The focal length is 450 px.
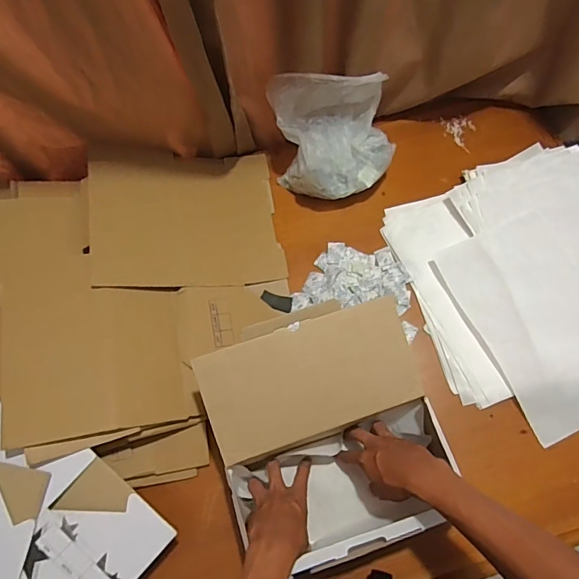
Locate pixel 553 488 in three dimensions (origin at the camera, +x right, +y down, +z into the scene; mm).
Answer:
(395, 298, 643)

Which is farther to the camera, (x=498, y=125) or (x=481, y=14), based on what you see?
(x=498, y=125)

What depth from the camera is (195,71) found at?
0.646m

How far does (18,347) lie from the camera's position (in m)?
0.630

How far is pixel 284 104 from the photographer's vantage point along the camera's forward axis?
29.55 inches

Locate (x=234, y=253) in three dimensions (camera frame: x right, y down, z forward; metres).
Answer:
(-0.096, -0.061, 0.792)

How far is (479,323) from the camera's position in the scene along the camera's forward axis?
698 mm

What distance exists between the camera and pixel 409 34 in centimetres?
71.8

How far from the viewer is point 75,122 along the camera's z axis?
0.719 m

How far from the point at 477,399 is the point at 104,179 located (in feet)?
2.328

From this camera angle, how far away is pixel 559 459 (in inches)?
25.45

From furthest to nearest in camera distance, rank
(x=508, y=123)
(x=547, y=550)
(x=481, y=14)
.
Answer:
(x=508, y=123), (x=481, y=14), (x=547, y=550)

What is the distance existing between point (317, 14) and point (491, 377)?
1.939 feet

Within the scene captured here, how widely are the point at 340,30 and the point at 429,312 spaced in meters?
0.453

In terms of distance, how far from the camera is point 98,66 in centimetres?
61.8

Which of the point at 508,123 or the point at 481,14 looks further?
the point at 508,123

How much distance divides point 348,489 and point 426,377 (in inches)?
8.46

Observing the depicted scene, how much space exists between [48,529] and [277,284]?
468 millimetres

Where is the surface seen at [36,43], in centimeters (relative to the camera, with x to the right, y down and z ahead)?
(-30.3, -29.5, 56.0)

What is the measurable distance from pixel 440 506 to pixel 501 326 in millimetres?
332

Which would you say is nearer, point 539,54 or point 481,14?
point 481,14

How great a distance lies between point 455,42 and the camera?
73.4 cm

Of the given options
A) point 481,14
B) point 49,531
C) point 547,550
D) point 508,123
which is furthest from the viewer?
point 508,123
